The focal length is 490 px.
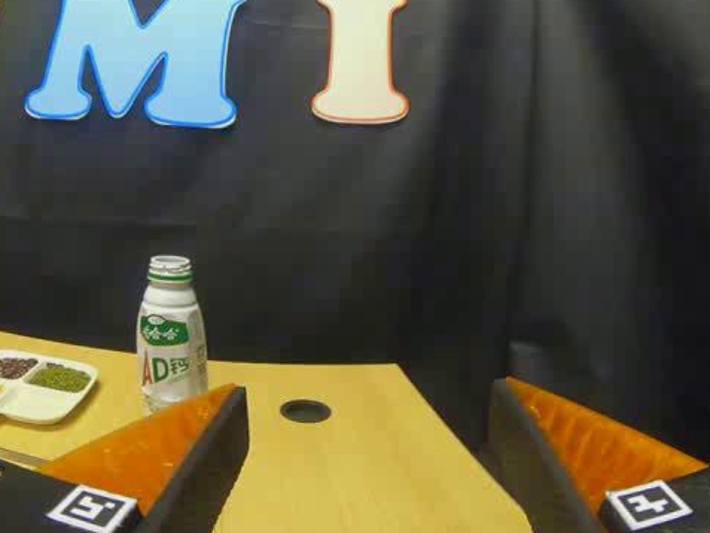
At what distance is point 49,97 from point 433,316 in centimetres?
78.6

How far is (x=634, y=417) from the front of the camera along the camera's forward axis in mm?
564

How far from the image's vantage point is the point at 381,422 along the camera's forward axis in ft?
1.538

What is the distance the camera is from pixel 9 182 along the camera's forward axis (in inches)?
24.57

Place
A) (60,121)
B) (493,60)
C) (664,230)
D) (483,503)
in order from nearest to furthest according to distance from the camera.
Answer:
1. (483,503)
2. (664,230)
3. (60,121)
4. (493,60)

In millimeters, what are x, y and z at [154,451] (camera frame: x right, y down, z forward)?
(-49, 53, 105)

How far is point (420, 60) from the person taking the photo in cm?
80.9

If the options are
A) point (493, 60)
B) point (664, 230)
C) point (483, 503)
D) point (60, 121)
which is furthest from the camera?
point (493, 60)

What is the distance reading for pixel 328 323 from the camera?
823mm

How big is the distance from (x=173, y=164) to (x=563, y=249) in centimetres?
63.6

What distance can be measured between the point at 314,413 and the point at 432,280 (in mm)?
440

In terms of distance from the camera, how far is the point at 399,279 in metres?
0.843

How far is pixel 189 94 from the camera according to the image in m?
0.711

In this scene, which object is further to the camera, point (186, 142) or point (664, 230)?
point (186, 142)

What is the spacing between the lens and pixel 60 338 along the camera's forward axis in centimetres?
68.3

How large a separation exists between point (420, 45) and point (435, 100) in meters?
0.130

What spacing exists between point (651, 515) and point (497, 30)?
95.0cm

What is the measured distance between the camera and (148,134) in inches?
27.51

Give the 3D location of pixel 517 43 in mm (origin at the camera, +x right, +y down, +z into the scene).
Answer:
(304, -469, 784)

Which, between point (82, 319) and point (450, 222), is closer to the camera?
point (82, 319)

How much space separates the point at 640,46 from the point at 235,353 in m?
0.839

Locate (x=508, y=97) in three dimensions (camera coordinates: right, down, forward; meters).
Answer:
(0.280, -0.347, 0.806)

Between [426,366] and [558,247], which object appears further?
[426,366]
